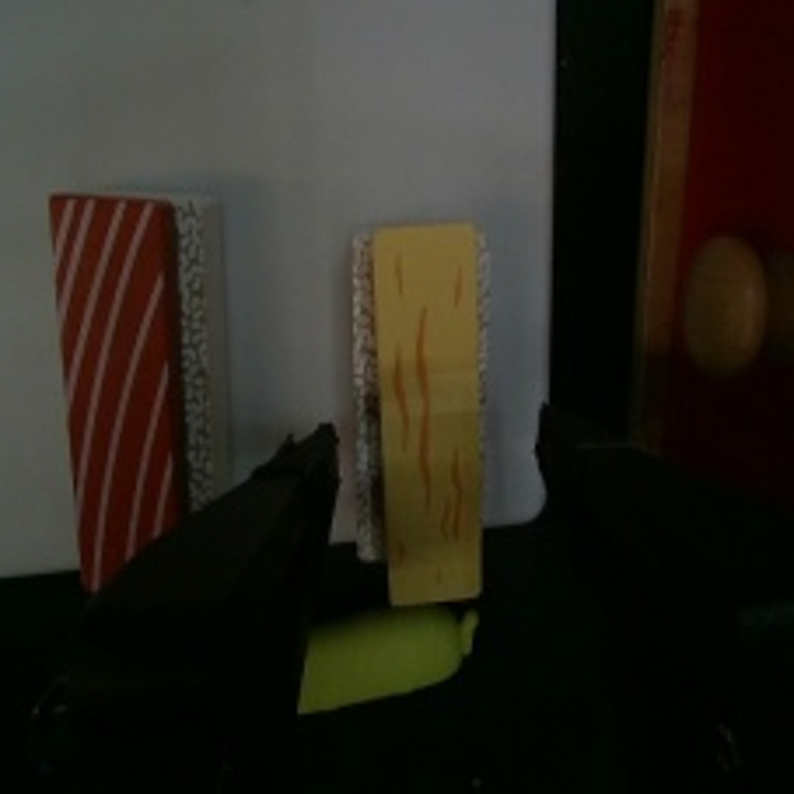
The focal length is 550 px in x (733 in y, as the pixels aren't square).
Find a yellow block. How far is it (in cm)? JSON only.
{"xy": [424, 278], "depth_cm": 13.9}
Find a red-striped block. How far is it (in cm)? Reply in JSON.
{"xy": [117, 257], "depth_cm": 12.9}
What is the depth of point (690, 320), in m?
0.129
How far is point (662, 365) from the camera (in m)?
0.174
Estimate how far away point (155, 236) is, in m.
0.130
